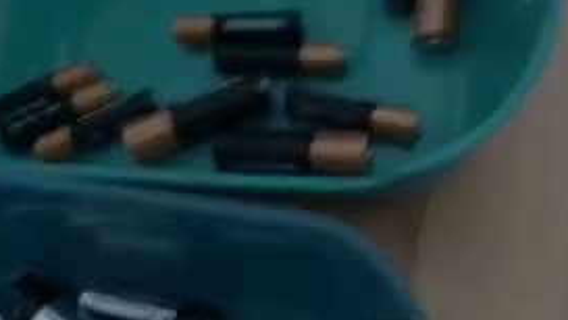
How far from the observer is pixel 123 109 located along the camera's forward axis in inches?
9.18

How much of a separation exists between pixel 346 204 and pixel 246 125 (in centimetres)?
4.3

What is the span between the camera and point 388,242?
0.210 m

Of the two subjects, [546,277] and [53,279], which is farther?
[53,279]

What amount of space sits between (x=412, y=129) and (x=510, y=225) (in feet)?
0.139

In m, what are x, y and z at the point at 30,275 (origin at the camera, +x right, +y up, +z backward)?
(-0.085, -0.039, -0.226)

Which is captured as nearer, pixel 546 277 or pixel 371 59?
pixel 546 277

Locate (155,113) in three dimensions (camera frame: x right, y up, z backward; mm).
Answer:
(-43, 15, -229)

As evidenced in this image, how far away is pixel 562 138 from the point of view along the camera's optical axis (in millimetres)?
209

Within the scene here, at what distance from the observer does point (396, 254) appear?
20.8cm

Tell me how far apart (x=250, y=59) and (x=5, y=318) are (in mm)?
120

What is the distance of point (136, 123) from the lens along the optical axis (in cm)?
22.8

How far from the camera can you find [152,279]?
20.2 centimetres

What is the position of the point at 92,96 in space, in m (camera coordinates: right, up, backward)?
(-0.065, 0.021, -0.236)

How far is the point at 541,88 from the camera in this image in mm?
215

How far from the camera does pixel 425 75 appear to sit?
224 mm

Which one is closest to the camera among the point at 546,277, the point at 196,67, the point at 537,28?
the point at 537,28

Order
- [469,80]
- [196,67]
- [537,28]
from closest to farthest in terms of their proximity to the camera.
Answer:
[537,28]
[469,80]
[196,67]

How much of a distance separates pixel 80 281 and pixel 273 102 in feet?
0.286

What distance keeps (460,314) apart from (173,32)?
13.6 centimetres

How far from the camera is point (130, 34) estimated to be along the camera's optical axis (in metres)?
0.252

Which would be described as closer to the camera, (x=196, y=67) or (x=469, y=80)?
(x=469, y=80)

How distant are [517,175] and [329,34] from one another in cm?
7.9
